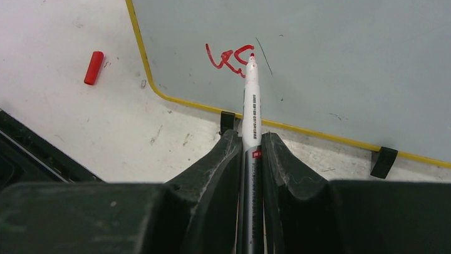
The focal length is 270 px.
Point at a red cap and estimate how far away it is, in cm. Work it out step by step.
Location: (93, 68)
Edge pixels: (89, 85), (100, 51)
Size in the image = √((100 − 89)² + (85 − 51)²) = 36 px
Physical size ≈ 4.5 cm
Distance from the camera = focal length × physical size / size in the image = 270 × 4.5 / 36 = 33.8 cm
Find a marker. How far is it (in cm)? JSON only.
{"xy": [251, 103], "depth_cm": 15.9}
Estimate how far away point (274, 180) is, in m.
0.080
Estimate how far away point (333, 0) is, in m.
0.172
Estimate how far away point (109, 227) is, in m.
0.029
